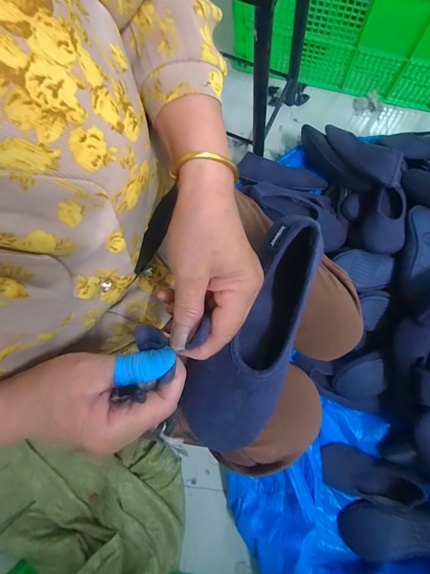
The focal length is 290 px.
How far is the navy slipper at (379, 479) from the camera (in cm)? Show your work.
Edge pixels: (320, 458), (424, 501)
Real size across the view ≈ 26.0 cm
Size in the image = √((424 − 320)² + (501 − 458)²) = 113 px
Distance = focal length × real size ÷ size in the image = 290 × 26.0 ÷ 113 = 66.7 cm
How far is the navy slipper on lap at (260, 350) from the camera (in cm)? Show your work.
Edge pixels: (292, 216), (212, 453)
Real size across the view ≈ 25.9 cm
Size in the image = √((292 − 212)² + (453 − 216)²) = 250 px
Distance = focal length × real size ÷ size in the image = 290 × 25.9 ÷ 250 = 30.0 cm
